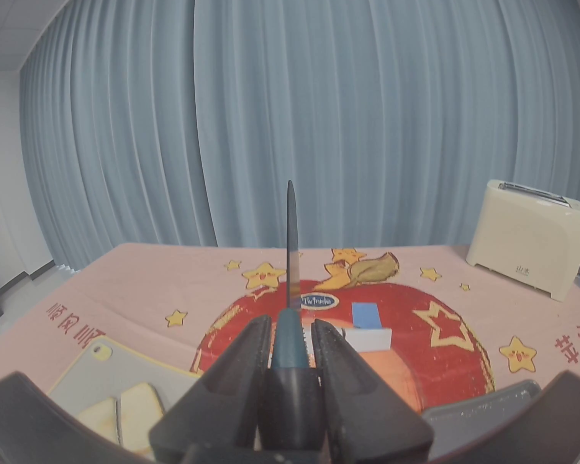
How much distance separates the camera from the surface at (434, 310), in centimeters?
Close to 24.2 cm.
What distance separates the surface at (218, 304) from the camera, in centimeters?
30.4 cm, roughly.
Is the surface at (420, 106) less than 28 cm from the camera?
no
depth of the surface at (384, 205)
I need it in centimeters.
It's about 82.7 cm away.
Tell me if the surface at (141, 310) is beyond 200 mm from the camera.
yes
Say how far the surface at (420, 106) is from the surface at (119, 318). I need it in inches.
Somewhere around 43.1 in.
